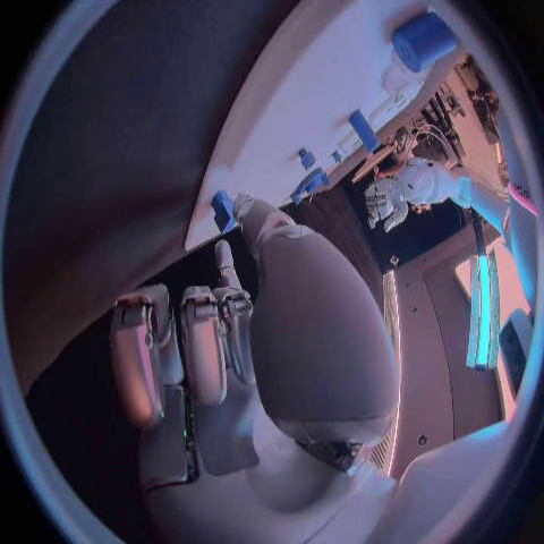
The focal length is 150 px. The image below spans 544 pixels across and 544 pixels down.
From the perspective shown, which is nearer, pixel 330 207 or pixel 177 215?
pixel 177 215

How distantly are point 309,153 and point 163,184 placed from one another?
0.123m

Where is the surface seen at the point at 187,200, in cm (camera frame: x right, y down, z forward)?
(-6.8, -4.8, 11.2)

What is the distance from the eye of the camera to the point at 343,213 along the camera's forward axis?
1.877 meters

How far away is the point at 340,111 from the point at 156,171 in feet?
0.485

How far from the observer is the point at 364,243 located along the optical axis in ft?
7.022

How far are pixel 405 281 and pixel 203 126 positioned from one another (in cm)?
300.5

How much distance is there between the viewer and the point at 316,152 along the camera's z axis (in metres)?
0.166

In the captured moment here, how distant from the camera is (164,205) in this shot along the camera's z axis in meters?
0.097

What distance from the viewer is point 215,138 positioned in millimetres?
82

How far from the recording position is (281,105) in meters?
0.065

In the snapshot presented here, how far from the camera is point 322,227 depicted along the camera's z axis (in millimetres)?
1294

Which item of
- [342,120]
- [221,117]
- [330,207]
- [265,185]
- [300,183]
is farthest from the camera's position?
[330,207]

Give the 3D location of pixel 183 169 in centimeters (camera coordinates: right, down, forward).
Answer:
(-5.8, -5.5, 8.4)

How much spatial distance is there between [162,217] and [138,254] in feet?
0.142

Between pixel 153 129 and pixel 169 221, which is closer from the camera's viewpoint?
pixel 153 129

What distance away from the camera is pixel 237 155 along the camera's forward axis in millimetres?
83

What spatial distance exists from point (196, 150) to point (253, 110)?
41mm

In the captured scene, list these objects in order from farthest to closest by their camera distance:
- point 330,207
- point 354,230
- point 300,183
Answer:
1. point 354,230
2. point 330,207
3. point 300,183

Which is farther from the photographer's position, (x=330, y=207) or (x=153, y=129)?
(x=330, y=207)

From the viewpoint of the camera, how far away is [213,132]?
76 millimetres

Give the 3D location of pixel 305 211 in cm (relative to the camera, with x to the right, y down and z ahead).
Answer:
(30.0, -39.5, 118.4)

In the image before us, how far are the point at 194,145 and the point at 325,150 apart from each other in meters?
0.192
